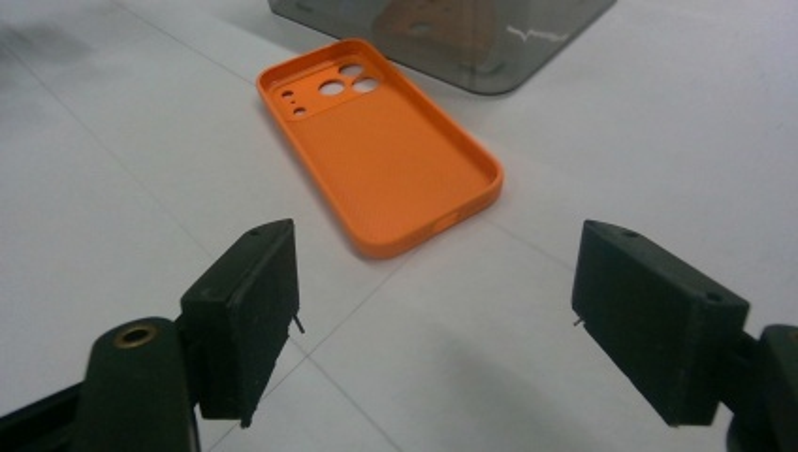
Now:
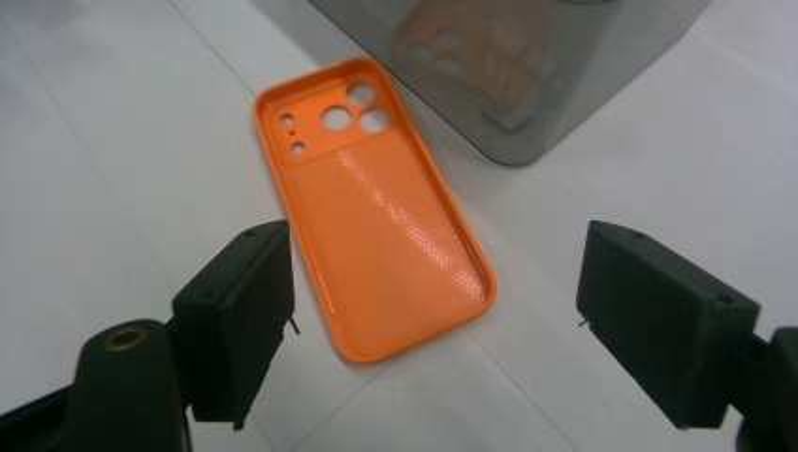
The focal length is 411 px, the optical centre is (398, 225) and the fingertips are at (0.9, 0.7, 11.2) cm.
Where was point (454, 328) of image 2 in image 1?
[470, 216]
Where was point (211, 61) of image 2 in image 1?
[215, 69]
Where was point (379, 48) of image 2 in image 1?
[362, 35]
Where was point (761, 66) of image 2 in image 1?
[689, 10]
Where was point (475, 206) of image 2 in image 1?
[469, 128]
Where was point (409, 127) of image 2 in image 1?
[397, 78]
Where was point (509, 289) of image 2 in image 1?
[514, 181]
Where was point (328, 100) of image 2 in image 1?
[323, 77]
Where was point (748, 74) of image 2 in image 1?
[680, 16]
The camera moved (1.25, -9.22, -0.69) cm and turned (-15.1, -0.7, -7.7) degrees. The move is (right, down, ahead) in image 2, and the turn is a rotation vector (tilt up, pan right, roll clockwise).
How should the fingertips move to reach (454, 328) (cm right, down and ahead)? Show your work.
Match in image 1: (470, 216)
Lens distortion: small
Corrected for the turn = (470, 216) rotated by (15.1, 0.7, 7.7) degrees = (486, 115)
Disparity in y = 115 - 328 = -213 px
Pixels from centre = 115 - 225 = -110 px
Depth = (focal length · move down - pixels from centre · move ahead) / disparity = (411 · (-9.22) - (-110) · (-0.69)) / (-213) = (-3789.42 - 75.9) / (-213) = -3865.32 / (-213) = 18.1 cm
Right of the camera = (x - centre x) · depth / focal length = (454 - 398) · 18.1 / 411 = 2.5 cm
Down from the camera = (y - centre y) · depth / focal length = (328 - 225) · 18.1 / 411 = 4.5 cm
From the fingertips = (right, down, depth) - fingertips = (2.5, 4.5, 18.1) - (0.9, 0.7, 11.2) = (1.6, 3.8, 6.9) cm
Is that point where the fingertips would close? no
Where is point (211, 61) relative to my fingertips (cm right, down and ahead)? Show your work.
Match in image 1: (215, 69)
Lens distortion: small
Corrected for the turn = (215, 69) rotated by (15.1, 0.7, 7.7) degrees = (226, -99)
Disparity in y = -99 - 61 = -160 px
Pixels from centre = -99 - 225 = -324 px
Depth = (focal length · move down - pixels from centre · move ahead) / disparity = (411 · (-9.22) - (-324) · (-0.69)) / (-160) = (-3789.42 - 223.56) / (-160) = -4012.98 / (-160) = 25.1 cm
Right of the camera = (x - centre x) · depth / focal length = (211 - 398) · 25.1 / 411 = -11.4 cm
Down from the camera = (y - centre y) · depth / focal length = (61 - 225) · 25.1 / 411 = -10.0 cm
From the fingertips = (right, down, depth) - fingertips = (-11.4, -10.0, 25.1) - (0.9, 0.7, 11.2) = (-12.3, -10.7, 13.9) cm
Is that point where the fingertips would close? no
